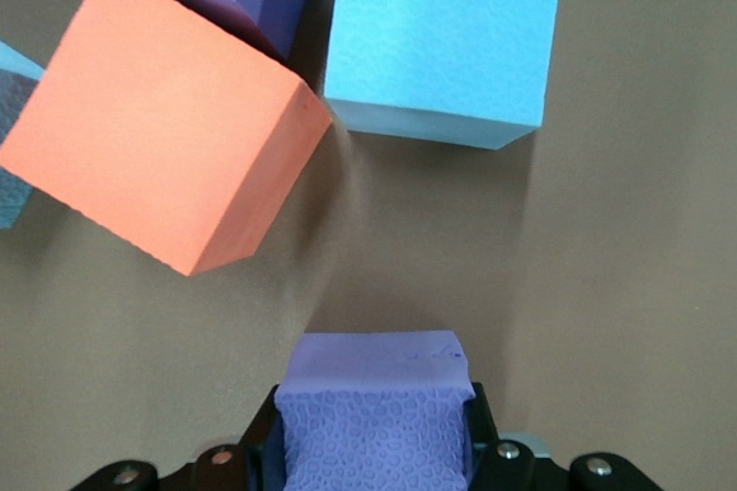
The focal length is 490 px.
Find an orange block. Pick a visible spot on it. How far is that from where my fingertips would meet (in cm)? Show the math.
Where the fingertips would meet: pixel (377, 406), depth ≈ 16.4 cm
Orange block: pixel (159, 126), depth ≈ 13.0 cm
Forward = object depth − fingertip depth = 13.0 − 16.4 = -3.4 cm
Right of the fingertips ≈ -5.6 cm
Down from the fingertips ≈ -8.6 cm
Distance = √(forward² + right² + down²) = √((-3.4)² + (-5.6)² + (-8.6)²) = 10.8 cm
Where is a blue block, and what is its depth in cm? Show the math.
Position in the image: (445, 15)
Opposite edges: (336, 9), (552, 37)
Apparent size = √((552 − 336)² + (37 − 9)²) = 218 px
True size ≈ 5.7 cm
Distance = focal length × true size ÷ apparent size = 490 × 5.7 ÷ 218 = 12.8 cm
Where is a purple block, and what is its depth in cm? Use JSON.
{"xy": [369, 402], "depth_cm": 13.5}
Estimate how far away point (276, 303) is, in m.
0.191
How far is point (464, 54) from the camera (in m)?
0.129
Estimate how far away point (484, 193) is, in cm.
19.0
